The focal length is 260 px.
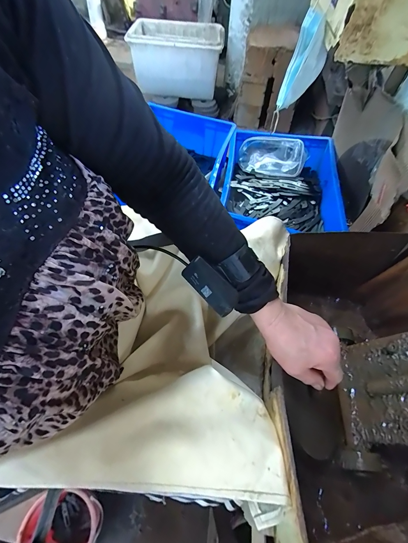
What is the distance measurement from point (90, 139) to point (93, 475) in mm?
339

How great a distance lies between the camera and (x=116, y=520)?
85.8 cm

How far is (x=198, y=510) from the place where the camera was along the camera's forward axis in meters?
0.859

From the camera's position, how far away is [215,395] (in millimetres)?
328

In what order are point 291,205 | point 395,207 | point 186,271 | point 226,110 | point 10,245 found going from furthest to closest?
point 226,110
point 291,205
point 395,207
point 186,271
point 10,245

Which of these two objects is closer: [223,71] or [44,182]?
[44,182]

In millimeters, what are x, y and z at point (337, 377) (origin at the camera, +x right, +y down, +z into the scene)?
(168, 133, 325)

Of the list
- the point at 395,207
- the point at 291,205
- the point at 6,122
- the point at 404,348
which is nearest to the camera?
the point at 6,122

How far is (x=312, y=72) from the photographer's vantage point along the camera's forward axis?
0.512m

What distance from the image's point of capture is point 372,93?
563mm

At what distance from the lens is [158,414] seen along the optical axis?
30.8cm

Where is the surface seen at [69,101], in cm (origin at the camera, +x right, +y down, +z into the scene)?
(-9.9, -12.5, 18.9)

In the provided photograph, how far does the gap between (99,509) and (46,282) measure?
942mm

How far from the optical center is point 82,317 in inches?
7.54

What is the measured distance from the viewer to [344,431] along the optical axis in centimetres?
44.6

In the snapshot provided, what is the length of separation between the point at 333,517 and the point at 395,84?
86.5 centimetres

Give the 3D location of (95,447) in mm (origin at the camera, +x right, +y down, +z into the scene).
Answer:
(-117, 190, 281)

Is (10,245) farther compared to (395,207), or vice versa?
(395,207)

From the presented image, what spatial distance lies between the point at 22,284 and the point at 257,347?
379 mm

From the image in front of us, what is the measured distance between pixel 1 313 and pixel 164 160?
194 mm

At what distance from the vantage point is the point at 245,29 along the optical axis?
179.9 centimetres

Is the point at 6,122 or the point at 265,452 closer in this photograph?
the point at 6,122

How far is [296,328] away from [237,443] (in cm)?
15.4
